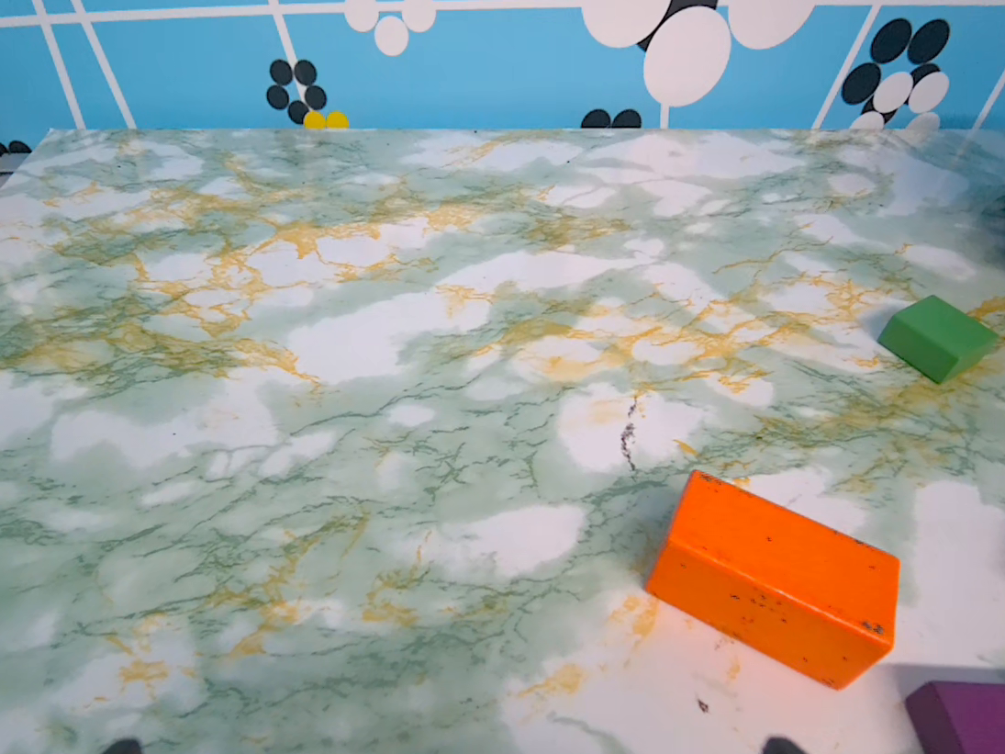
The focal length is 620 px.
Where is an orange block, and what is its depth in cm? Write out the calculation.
Pixel: (754, 568)
Endpoints: (753, 646), (810, 520)
Size in pixels = sqrt((810 - 753)**2 + (646 - 520)**2) = 138 px
True size ~ 3.8 cm
Distance = focal length * true size / size in pixels = 620 * 3.8 / 138 = 17.1 cm
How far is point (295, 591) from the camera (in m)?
0.197
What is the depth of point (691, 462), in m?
0.233
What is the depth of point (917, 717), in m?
0.172
